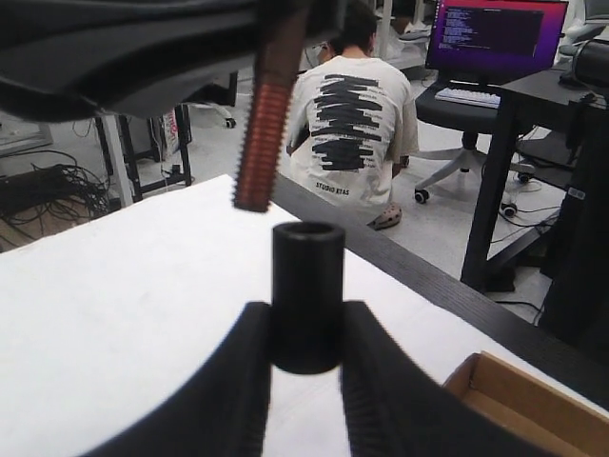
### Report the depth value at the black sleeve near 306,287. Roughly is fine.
11 centimetres

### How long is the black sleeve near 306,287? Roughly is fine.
4 centimetres

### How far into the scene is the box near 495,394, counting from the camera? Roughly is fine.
41 centimetres

